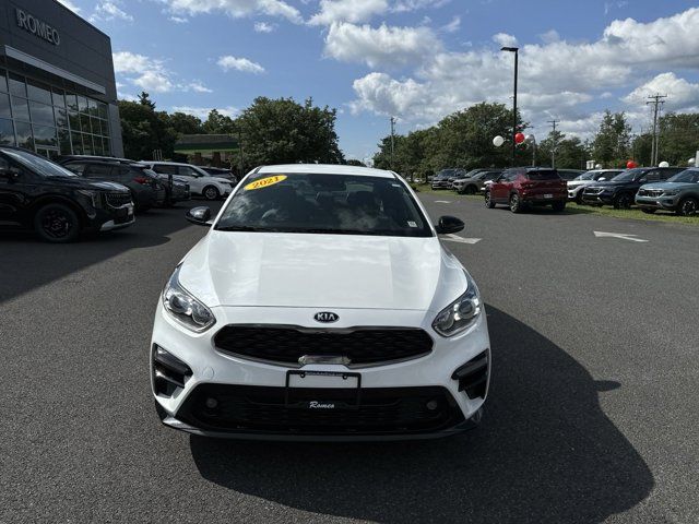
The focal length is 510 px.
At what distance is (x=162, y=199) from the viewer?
1631 centimetres

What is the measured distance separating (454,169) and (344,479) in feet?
144

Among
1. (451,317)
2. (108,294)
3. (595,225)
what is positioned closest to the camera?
(451,317)

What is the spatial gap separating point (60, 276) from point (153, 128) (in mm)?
75339

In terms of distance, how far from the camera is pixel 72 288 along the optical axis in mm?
6297

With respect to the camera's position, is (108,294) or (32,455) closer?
(32,455)

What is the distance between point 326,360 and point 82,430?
161 centimetres

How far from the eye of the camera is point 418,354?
2.51 meters

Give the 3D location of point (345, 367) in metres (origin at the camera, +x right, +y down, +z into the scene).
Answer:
(-0.02, 0.50, 2.42)

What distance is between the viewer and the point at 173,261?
827 centimetres

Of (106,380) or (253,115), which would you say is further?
(253,115)

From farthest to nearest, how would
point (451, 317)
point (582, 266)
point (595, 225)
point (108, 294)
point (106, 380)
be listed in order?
point (595, 225), point (582, 266), point (108, 294), point (106, 380), point (451, 317)

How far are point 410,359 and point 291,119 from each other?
53482 mm

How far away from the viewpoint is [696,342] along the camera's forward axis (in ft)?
15.4

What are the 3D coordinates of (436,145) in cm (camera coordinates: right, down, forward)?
(1090, -1461, 6412)

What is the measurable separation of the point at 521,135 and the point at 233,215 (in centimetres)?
3337

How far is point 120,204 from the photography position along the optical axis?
407 inches

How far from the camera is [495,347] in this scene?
4.38 metres

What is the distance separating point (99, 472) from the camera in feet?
8.43

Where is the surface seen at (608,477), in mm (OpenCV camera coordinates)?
(1314, 1092, 2586)

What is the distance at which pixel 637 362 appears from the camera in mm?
4148

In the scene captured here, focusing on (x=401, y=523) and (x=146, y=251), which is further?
(x=146, y=251)

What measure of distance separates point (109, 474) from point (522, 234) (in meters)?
11.7
